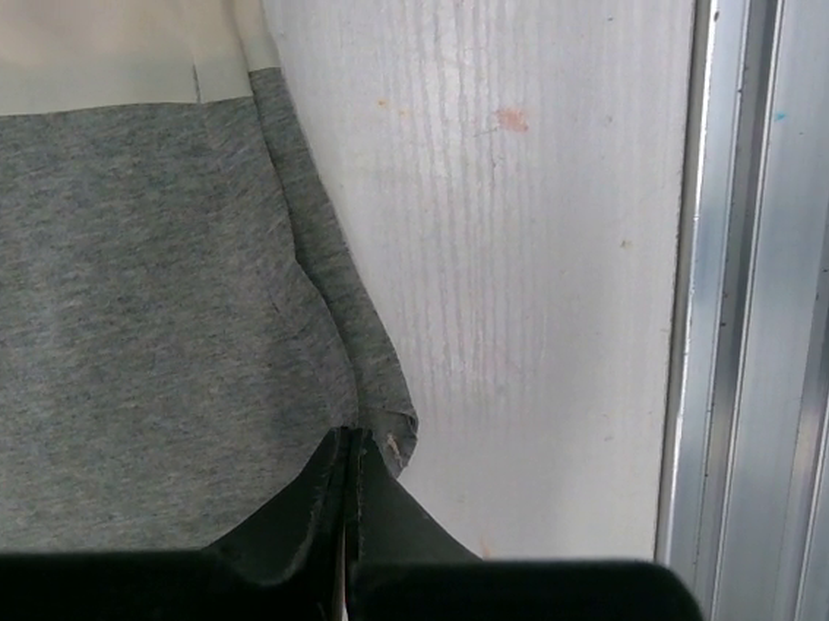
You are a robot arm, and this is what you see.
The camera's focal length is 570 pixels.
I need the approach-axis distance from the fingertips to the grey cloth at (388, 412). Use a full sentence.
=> Depth-wise, along the approach, the grey cloth at (388, 412) lies in front of the fingers by 12 mm.
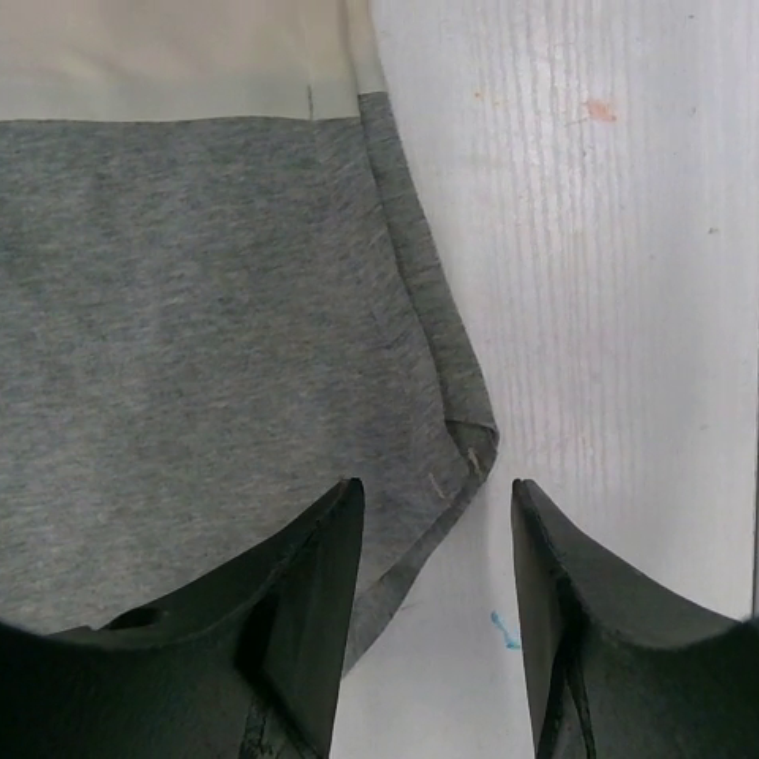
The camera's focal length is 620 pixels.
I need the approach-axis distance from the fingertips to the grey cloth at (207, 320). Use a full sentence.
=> Depth-wise, along the approach, the grey cloth at (207, 320) lies in front of the fingers by 47 mm.
